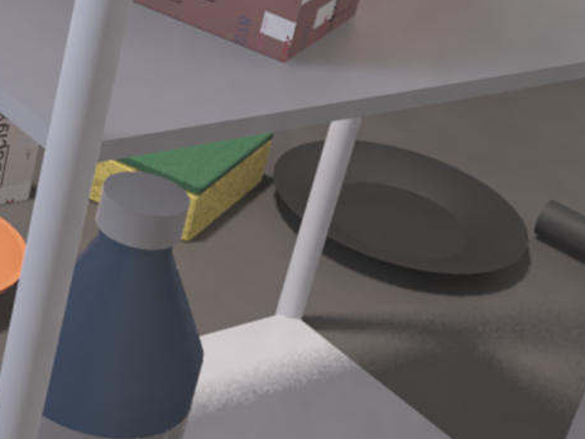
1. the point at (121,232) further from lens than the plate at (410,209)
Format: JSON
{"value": false}
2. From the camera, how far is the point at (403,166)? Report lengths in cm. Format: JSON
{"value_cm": 109.8}
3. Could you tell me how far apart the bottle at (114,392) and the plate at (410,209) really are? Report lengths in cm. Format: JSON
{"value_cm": 52.2}
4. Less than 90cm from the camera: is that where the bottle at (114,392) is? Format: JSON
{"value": true}
